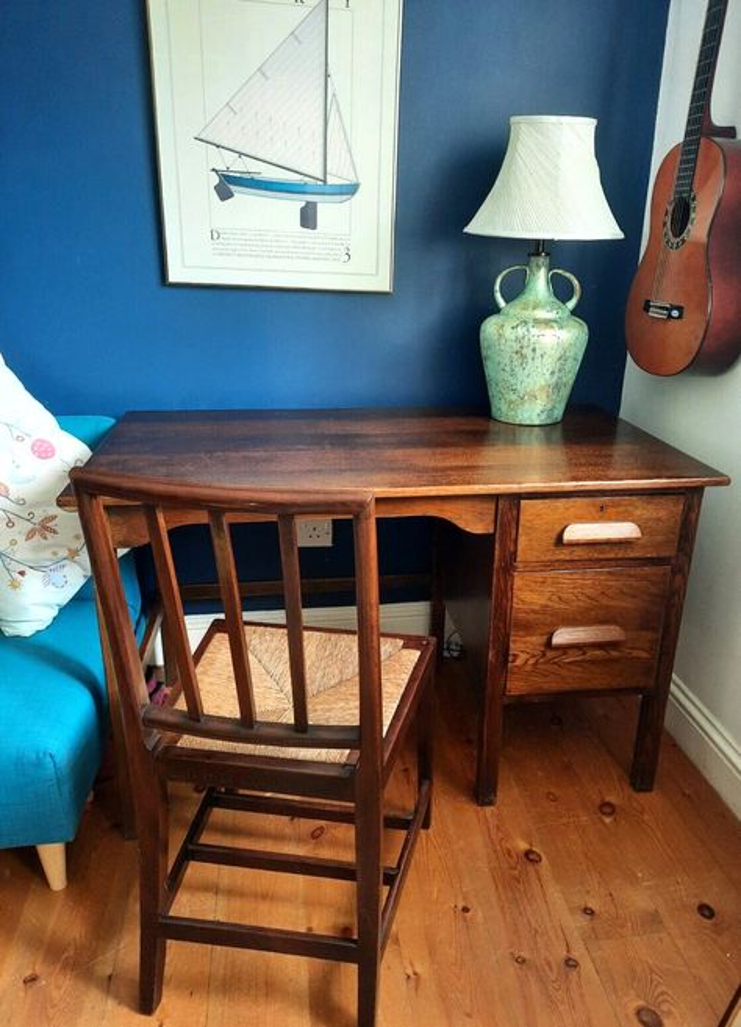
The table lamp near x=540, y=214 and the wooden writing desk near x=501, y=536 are 0.62 m apart.
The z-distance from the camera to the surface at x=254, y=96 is 2.15 m.
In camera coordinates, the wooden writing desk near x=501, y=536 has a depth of 1.94 m.
